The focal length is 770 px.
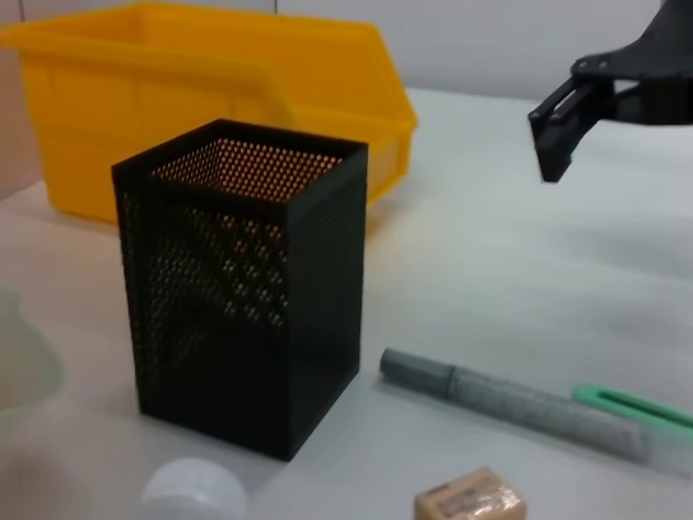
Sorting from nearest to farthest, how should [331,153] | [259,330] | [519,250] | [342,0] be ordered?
[259,330] → [331,153] → [519,250] → [342,0]

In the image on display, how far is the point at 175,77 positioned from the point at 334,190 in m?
0.174

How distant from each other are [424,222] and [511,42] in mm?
395

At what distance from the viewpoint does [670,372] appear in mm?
370

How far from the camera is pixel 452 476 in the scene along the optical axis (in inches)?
11.89

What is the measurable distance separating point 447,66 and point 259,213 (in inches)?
25.65

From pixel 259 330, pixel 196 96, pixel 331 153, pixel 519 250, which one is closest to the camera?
pixel 259 330

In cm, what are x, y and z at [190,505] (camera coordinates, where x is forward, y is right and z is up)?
(23.9, -4.8, -7.5)

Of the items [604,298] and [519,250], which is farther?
[519,250]

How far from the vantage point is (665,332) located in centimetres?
40.4

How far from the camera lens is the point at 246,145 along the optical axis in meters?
0.333

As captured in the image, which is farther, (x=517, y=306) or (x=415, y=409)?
(x=517, y=306)

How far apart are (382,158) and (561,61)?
433 millimetres

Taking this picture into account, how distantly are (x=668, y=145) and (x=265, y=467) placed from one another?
20.76 inches

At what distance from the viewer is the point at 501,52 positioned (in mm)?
842

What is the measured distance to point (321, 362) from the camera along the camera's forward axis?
31.4 cm

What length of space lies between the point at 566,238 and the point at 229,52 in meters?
0.262

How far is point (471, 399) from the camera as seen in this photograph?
33.7 cm

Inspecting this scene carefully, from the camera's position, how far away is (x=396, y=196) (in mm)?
561

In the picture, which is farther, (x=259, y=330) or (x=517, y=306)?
(x=517, y=306)

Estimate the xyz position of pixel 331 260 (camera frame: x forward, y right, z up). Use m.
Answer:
(0.300, -0.006, 0.000)

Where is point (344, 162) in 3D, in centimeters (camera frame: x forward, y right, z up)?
(29.1, -0.1, 3.7)

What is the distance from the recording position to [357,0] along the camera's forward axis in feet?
2.821
